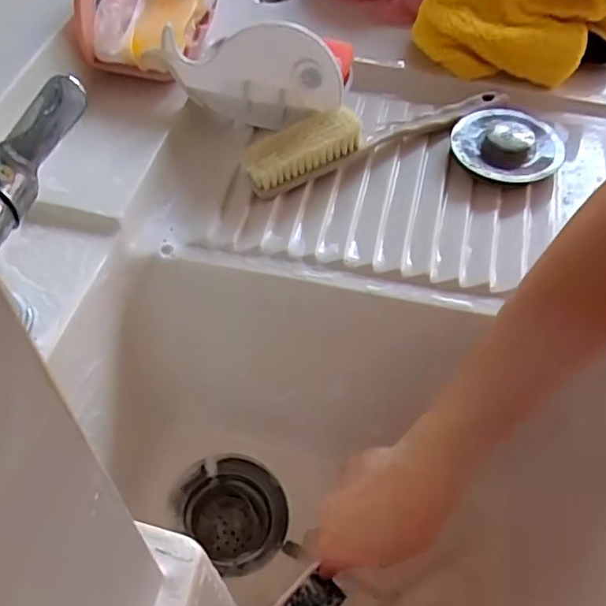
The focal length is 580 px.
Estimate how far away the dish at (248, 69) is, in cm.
45.1
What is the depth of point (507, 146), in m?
0.436
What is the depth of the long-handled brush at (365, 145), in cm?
45.5
